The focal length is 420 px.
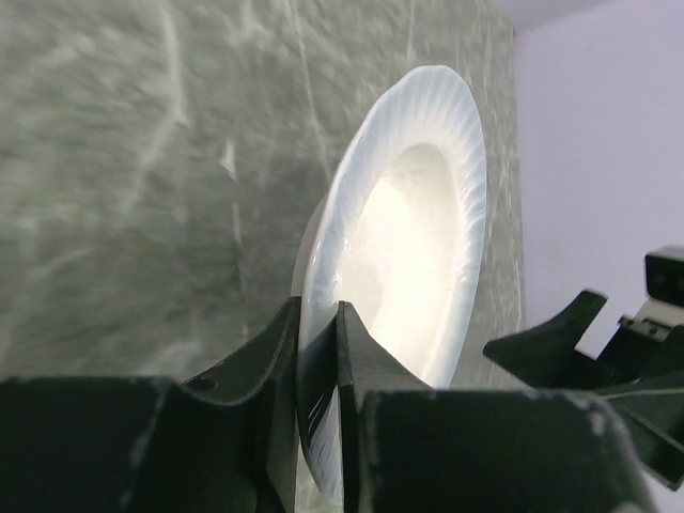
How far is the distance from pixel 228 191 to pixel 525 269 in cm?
66.0

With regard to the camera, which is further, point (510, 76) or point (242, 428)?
point (510, 76)

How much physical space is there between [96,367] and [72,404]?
193 mm

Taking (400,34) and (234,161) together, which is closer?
(234,161)

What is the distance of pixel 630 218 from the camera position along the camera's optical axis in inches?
25.99

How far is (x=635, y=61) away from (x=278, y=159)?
650 millimetres

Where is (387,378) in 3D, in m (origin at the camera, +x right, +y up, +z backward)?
(0.009, -0.023, -0.080)

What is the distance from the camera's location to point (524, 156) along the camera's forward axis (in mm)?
743

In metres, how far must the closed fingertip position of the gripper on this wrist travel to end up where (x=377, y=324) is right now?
0.069

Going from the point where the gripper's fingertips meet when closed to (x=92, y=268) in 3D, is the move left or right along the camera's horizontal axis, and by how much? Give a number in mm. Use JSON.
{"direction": "left", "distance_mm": 111}

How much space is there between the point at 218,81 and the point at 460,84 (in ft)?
0.499

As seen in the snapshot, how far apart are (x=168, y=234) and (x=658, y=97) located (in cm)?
73.3

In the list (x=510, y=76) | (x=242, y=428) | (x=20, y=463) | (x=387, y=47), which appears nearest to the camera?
(x=20, y=463)

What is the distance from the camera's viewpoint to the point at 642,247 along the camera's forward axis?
25.76 inches

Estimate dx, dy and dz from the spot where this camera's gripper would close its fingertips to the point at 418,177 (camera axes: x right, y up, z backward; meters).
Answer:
(0.042, 0.056, -0.047)

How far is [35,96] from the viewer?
17.9 centimetres

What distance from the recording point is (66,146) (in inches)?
7.41

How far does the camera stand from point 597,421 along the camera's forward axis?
32mm

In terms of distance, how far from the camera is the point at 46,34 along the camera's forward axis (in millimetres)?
183

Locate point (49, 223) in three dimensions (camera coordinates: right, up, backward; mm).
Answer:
(-128, 16, -183)

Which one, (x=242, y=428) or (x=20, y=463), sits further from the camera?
(x=242, y=428)

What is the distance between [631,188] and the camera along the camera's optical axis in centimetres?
65.5

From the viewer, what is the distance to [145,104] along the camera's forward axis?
0.710 feet

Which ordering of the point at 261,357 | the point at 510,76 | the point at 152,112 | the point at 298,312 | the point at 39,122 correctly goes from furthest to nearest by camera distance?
1. the point at 510,76
2. the point at 152,112
3. the point at 39,122
4. the point at 298,312
5. the point at 261,357

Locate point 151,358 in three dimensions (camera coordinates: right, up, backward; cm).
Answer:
(-9.9, -5.2, -21.7)

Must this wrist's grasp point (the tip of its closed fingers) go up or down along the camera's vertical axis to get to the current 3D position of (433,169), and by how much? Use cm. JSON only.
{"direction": "up", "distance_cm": 5.9}

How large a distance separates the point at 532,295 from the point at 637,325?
447 mm
